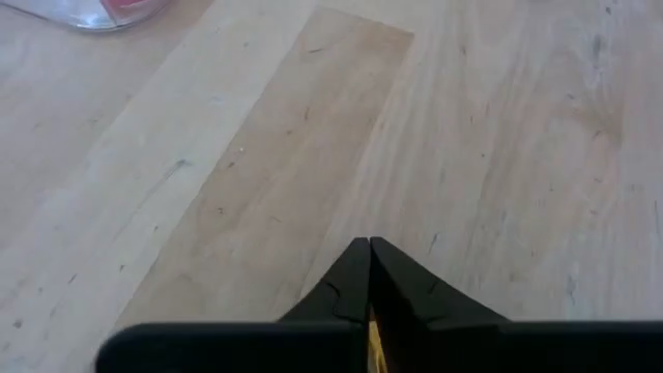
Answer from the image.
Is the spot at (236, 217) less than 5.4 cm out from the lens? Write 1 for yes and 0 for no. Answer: 0
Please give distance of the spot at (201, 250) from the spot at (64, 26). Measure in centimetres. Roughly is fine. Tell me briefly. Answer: Just about 13 cm.
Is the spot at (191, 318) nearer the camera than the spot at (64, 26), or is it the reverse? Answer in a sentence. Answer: The spot at (191, 318) is nearer.
